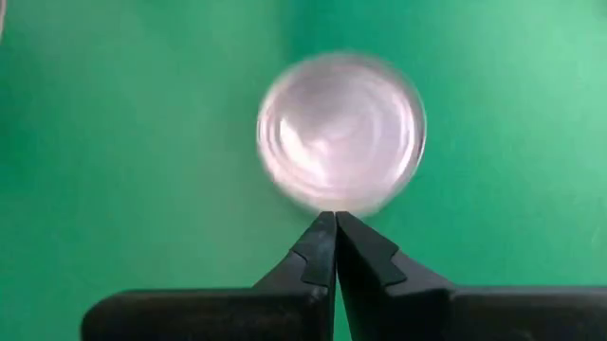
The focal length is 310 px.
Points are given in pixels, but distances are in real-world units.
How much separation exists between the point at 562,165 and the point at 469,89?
7.0 cm

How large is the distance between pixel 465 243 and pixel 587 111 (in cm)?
11.8

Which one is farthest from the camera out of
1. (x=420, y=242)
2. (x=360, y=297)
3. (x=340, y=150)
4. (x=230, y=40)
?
(x=230, y=40)

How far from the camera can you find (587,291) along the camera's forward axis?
0.035 metres

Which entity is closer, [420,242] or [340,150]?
[420,242]

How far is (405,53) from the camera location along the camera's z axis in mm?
212

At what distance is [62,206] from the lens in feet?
0.629

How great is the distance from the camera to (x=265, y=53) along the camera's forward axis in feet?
0.720

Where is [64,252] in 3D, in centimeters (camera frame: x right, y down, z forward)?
(-14.6, 4.8, 18.2)

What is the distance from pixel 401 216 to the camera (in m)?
0.175

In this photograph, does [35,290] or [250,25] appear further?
[250,25]

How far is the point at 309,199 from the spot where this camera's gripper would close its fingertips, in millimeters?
74

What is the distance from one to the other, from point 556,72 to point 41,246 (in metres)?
0.342

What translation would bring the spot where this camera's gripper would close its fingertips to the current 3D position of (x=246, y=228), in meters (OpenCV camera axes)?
(-0.047, 0.015, 0.070)

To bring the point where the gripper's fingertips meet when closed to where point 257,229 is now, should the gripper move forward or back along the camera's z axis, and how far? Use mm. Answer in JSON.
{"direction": "forward", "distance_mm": 69}

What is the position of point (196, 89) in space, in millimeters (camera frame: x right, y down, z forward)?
(-77, -57, 213)

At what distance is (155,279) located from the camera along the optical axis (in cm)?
17.3

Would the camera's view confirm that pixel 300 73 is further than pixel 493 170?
Yes

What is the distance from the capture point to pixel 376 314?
0.063 m

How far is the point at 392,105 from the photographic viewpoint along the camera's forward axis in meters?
0.199

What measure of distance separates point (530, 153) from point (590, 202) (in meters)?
0.039

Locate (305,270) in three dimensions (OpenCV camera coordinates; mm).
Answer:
(-1, 21, 64)

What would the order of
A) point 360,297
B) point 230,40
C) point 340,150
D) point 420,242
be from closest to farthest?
point 360,297, point 420,242, point 340,150, point 230,40

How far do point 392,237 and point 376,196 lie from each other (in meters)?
0.025

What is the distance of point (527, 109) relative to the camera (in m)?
0.192

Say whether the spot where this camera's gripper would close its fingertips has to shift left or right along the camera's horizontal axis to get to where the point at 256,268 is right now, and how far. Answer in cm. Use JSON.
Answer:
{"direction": "left", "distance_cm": 3.9}

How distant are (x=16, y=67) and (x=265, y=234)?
0.768 ft
